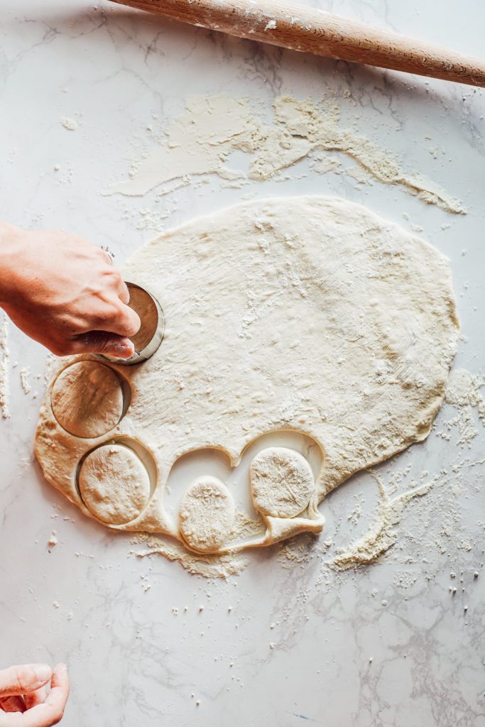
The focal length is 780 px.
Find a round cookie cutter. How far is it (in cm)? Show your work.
Pixel: (146, 328)
Endpoints: (137, 363), (148, 292)
Apparent size = √((148 - 137)² + (363 - 292)²) = 72 px
True size ≈ 6.6 cm
Distance from the camera = focal length × true size / apparent size = 780 × 6.6 / 72 = 71.5 cm
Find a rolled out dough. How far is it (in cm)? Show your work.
Pixel: (274, 356)
Endpoints: (50, 481), (443, 258)
Apparent size = √((443 - 50)² + (481 - 258)²) = 452 px
True size ≈ 42.9 cm
Distance from the camera = focal length × true size / apparent size = 780 × 42.9 / 452 = 74.0 cm
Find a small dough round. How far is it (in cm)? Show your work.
Pixel: (114, 484)
Endpoints: (104, 444), (123, 522)
Apparent size = √((123 - 104)² + (522 - 444)²) = 80 px
True size ≈ 7.5 cm
Distance from the camera = focal length × true size / apparent size = 780 × 7.5 / 80 = 73.1 cm
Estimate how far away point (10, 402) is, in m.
0.762
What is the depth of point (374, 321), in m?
0.739
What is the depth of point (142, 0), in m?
0.737
